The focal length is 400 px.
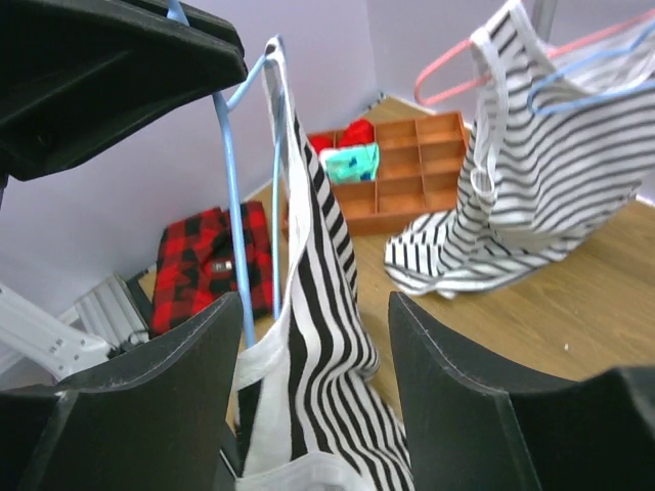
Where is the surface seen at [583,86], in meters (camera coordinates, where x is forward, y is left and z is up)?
(0.383, -0.245, 0.156)

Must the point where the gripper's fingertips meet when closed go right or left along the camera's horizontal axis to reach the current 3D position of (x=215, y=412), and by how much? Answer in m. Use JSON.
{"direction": "left", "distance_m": 0.026}

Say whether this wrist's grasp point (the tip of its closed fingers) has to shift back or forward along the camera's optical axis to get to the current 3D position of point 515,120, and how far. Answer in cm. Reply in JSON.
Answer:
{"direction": "forward", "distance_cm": 23.6}

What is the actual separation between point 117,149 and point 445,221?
56.9 centimetres

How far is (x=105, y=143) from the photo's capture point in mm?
141

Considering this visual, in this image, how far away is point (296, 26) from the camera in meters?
0.78

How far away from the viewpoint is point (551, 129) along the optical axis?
40.6 centimetres

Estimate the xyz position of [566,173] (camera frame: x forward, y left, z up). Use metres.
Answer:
(0.461, -0.273, 0.086)

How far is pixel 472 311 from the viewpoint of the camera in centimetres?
59.5

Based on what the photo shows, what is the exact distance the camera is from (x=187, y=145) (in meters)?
0.77

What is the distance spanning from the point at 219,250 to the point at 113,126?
621 millimetres

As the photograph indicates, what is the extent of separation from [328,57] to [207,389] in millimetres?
881

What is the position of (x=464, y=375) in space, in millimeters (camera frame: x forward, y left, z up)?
(72, -24, -23)

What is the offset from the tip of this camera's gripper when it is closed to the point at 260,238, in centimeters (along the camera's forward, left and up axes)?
(59.7, 12.3, 3.6)

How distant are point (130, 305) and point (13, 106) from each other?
0.71 metres

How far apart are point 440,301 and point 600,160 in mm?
281

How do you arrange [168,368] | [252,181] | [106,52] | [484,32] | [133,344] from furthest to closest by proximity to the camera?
[252,181] → [133,344] → [484,32] → [106,52] → [168,368]

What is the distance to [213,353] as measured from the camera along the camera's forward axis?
10.9 cm

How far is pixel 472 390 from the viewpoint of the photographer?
6.1 cm

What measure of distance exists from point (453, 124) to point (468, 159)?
1.214ft

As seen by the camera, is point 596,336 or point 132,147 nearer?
point 596,336

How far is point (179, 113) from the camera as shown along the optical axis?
72.2cm

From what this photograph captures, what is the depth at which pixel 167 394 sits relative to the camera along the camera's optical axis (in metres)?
0.08

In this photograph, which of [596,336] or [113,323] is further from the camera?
[113,323]

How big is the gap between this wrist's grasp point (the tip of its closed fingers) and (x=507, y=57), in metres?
0.31

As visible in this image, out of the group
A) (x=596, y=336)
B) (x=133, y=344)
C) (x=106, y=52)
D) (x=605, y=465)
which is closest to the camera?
(x=605, y=465)

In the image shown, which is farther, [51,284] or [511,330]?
[51,284]
